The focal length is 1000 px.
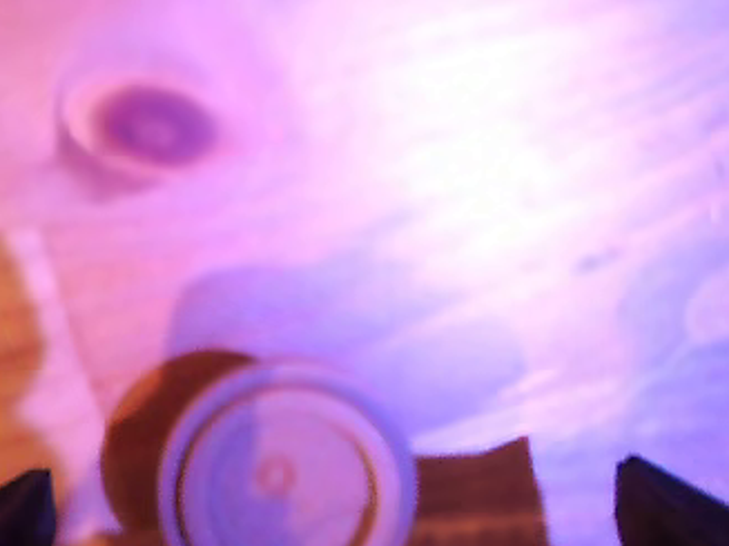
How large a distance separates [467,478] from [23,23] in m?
0.093

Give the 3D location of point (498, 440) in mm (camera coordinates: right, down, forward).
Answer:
(20, 25, 154)

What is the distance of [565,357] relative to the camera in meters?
0.155

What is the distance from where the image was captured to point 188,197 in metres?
0.145

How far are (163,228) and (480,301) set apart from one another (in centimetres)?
4.8

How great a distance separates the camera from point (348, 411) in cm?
11.9

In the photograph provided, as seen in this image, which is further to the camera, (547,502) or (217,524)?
(547,502)

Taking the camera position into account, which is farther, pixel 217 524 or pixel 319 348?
pixel 319 348

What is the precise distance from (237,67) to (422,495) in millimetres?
69

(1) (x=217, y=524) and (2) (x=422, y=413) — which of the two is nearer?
(1) (x=217, y=524)

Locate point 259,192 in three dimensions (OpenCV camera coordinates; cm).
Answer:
(-1.5, -1.2, 14.6)

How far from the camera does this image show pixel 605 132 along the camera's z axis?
0.506 feet

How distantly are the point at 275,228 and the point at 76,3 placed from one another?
4.3 centimetres

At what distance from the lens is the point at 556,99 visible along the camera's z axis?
0.501ft

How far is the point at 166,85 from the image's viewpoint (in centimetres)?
14.3

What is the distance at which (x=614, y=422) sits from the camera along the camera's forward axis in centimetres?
15.7

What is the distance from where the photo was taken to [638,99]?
0.155m

